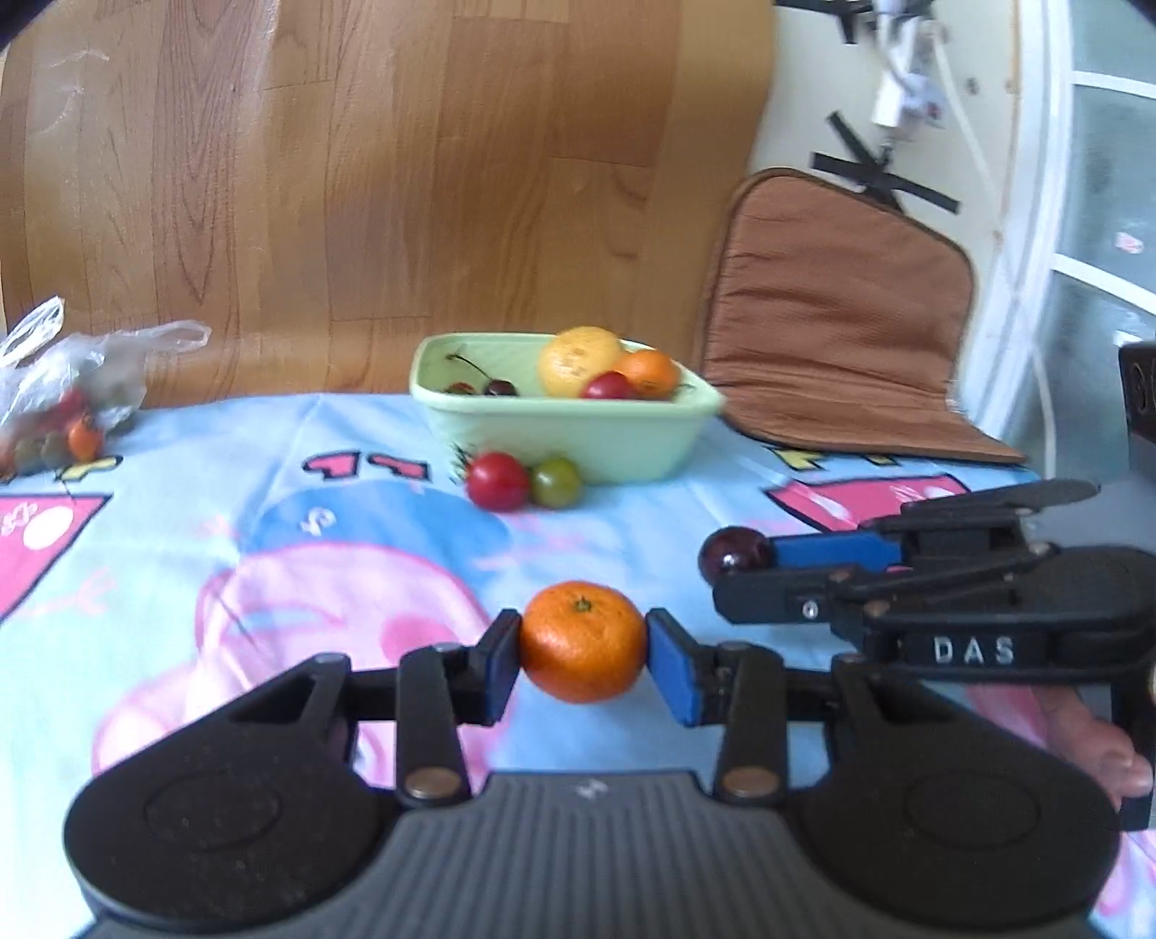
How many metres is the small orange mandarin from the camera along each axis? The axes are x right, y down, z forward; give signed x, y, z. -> (-0.002, 0.037, 0.136)
